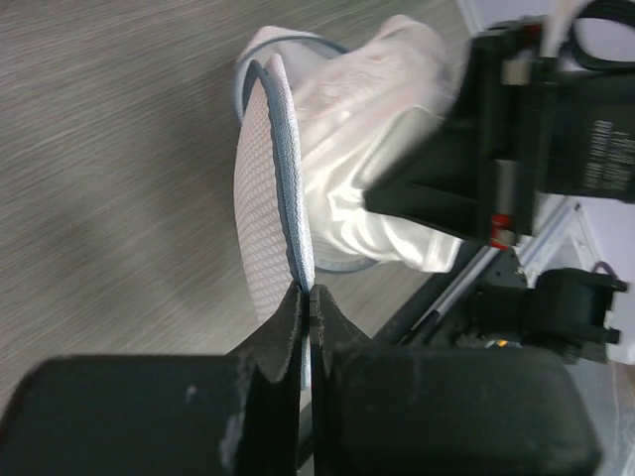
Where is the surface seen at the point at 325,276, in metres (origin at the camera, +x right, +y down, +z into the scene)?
(0.007, 0.033, 0.362)

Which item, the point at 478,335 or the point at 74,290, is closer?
the point at 74,290

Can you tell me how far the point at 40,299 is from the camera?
24.5cm

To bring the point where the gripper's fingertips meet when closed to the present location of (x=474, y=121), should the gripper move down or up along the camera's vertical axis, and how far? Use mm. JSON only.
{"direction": "up", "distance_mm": 73}

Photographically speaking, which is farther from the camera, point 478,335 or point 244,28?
point 478,335

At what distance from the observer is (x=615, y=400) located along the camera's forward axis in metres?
0.66

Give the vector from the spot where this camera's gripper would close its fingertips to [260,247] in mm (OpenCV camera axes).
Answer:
(-20, -15, 10)

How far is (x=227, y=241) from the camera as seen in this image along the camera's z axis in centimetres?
31.3

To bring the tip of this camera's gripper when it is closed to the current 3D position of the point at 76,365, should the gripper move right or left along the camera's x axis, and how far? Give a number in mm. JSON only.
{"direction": "left", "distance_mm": 17}

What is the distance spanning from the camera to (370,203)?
24.8 cm

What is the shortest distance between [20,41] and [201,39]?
121 millimetres

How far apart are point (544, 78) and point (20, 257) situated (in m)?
0.30

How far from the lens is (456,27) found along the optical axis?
487mm

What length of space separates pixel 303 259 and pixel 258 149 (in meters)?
0.05

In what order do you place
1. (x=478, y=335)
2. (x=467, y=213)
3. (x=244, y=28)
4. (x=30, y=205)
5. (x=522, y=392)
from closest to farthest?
(x=522, y=392) → (x=467, y=213) → (x=30, y=205) → (x=244, y=28) → (x=478, y=335)

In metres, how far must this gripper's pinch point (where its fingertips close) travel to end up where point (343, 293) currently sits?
0.23

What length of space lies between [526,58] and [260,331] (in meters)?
0.14

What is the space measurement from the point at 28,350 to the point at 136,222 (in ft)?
0.34

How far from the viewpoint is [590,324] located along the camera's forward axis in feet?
1.12

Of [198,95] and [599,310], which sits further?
[599,310]

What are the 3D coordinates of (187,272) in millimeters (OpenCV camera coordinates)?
(-100, 24, 295)

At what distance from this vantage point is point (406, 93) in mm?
202

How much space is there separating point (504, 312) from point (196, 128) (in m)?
0.36

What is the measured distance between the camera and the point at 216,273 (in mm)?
307

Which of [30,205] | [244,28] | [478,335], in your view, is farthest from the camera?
[478,335]

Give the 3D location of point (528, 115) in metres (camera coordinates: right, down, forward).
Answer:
(0.082, -0.049, 0.152)

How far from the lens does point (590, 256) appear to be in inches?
25.14
